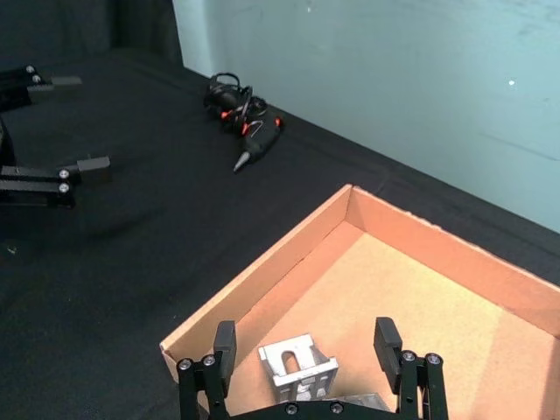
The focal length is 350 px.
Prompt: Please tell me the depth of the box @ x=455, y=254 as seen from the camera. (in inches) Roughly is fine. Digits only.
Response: 11

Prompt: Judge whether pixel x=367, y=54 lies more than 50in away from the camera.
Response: no

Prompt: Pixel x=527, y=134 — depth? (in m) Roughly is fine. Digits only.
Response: 0.55

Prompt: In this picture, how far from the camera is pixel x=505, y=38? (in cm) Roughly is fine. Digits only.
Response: 51

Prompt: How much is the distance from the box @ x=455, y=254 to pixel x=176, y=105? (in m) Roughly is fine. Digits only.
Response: 0.40

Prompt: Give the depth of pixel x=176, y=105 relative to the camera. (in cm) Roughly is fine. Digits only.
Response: 49

